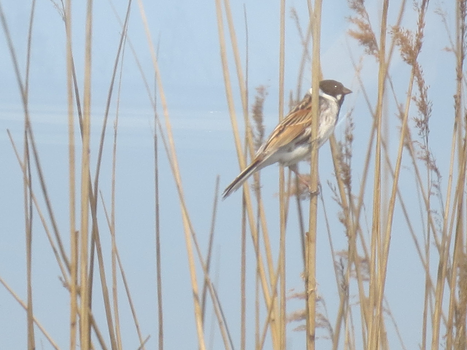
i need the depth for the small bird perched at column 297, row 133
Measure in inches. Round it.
about 31 inches

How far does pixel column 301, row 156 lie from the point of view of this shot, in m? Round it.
about 0.79 meters

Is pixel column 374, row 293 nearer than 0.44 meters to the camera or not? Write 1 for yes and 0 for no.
0

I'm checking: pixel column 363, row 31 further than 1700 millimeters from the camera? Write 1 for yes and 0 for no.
0

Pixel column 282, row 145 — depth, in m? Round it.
about 0.77 meters

